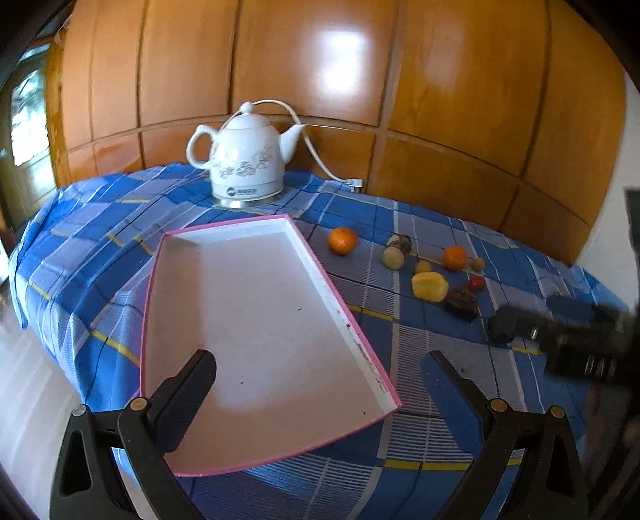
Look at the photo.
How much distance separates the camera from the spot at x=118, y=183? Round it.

54 cm.

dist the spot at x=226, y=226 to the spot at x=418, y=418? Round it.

33 cm.

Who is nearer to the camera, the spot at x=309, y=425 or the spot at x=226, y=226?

The spot at x=309, y=425.

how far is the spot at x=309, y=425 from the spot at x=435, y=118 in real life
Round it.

60 cm.

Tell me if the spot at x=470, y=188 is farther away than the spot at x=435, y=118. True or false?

True.

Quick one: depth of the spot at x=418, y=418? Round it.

18 cm.

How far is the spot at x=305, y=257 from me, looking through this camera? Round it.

30 cm.

